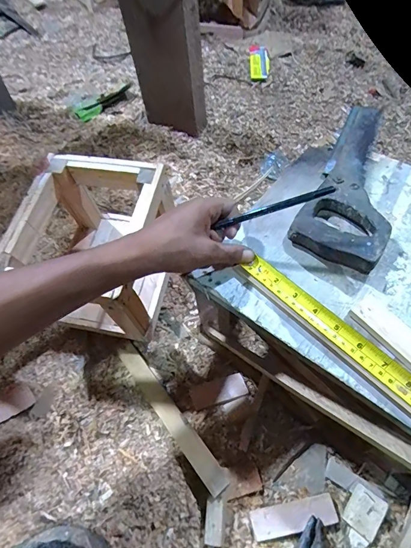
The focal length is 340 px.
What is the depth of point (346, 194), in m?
0.421
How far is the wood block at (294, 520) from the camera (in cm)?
42.3
